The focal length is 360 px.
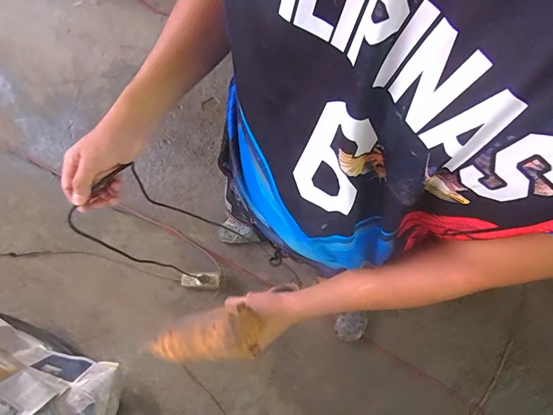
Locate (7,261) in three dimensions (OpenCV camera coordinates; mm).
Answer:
(-982, 197, 1298)

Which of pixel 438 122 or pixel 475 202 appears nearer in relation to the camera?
pixel 438 122

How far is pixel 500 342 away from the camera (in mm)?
1306

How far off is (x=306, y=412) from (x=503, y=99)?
4.189 feet

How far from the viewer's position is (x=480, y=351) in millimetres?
1301

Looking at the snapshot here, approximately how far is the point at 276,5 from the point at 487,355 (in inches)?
58.12

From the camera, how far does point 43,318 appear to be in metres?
1.25

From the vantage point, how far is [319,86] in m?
0.27

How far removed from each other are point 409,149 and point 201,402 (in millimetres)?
1283

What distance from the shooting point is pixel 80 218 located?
4.409ft

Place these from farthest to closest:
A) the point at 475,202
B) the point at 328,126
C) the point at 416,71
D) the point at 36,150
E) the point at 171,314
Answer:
the point at 36,150, the point at 171,314, the point at 328,126, the point at 475,202, the point at 416,71

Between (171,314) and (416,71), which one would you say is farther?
(171,314)

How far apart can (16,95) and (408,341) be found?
1.84 meters

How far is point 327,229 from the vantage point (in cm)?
36.6

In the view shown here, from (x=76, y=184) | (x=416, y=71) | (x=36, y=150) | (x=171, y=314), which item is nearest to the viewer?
(x=416, y=71)

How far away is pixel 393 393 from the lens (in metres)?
1.24

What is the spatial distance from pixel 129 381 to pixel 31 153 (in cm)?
97.8

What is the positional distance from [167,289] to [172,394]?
0.36 metres

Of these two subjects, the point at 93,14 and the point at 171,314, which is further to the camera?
the point at 93,14

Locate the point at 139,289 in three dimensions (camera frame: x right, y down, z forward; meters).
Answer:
(-0.498, 0.298, 1.292)

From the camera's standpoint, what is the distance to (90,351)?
1.23 meters

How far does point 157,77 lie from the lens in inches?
17.71

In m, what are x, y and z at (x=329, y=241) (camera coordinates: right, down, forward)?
(0.056, 0.036, 0.377)
